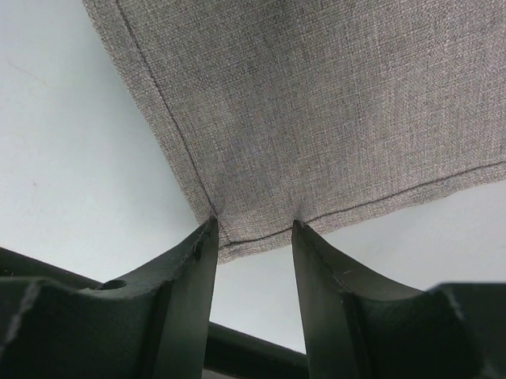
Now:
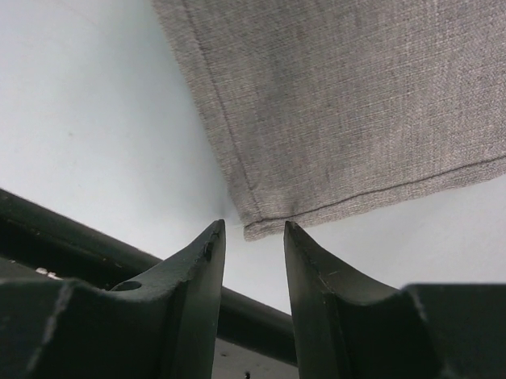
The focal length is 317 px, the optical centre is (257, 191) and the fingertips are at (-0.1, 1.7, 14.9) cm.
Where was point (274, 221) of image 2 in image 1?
[242, 244]
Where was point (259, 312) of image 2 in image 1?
[241, 339]
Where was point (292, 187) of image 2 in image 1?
[256, 211]
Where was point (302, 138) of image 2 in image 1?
[262, 164]
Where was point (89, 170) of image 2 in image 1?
[58, 208]
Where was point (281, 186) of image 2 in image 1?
[245, 211]
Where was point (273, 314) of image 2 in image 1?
[255, 342]
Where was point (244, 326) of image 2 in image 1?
[224, 353]
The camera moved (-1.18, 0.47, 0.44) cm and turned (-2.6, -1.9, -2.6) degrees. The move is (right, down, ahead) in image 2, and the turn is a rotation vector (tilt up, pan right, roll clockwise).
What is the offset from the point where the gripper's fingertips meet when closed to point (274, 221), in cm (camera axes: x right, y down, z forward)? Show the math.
Same point in image 1: (242, 244)
Lens distortion: small
Without the rotation = (242, 244) rotated by (2.6, 1.9, 2.6) degrees = (251, 229)
Parallax in x = 251 − 274 = -23 px
Pixels from centre = 251 − 257 = -6 px
Depth = (focal length × move right − pixels from centre × move ahead) / parallax = (317 × (-1.18) − (-6) × 0.44) / (-23) = (-374.06 − (-2.64)) / (-23) = -371.42 / (-23) = 16.1 cm
Right of the camera = (x − centre x) × depth / focal length = (274 − 257) × 16.1 / 317 = 0.9 cm
Down from the camera = (y − centre y) × depth / focal length = (221 − 191) × 16.1 / 317 = 1.5 cm
From the fingertips = (right, down, depth) − fingertips = (0.9, 1.5, 16.1) − (-0.1, 1.7, 14.9) = (1.0, -0.2, 1.2) cm
Is that point where the fingertips would close? maybe
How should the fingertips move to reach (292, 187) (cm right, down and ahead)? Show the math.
Same point in image 1: (256, 211)
Lens distortion: small
Without the rotation = (256, 211) rotated by (2.6, 1.9, 2.6) degrees = (266, 197)
Parallax in x = 266 − 292 = -26 px
Pixels from centre = 266 − 257 = 9 px
Depth = (focal length × move right − pixels from centre × move ahead) / parallax = (317 × (-1.18) − 9 × 0.44) / (-26) = (-374.06 − 3.96) / (-26) = -378.02 / (-26) = 14.5 cm
Right of the camera = (x − centre x) × depth / focal length = (292 − 257) × 14.5 / 317 = 1.6 cm
Down from the camera = (y − centre y) × depth / focal length = (187 − 191) × 14.5 / 317 = -0.2 cm
From the fingertips = (right, down, depth) − fingertips = (1.6, -0.2, 14.5) − (-0.1, 1.7, 14.9) = (1.7, -1.9, -0.4) cm
Is that point where the fingertips would close? maybe
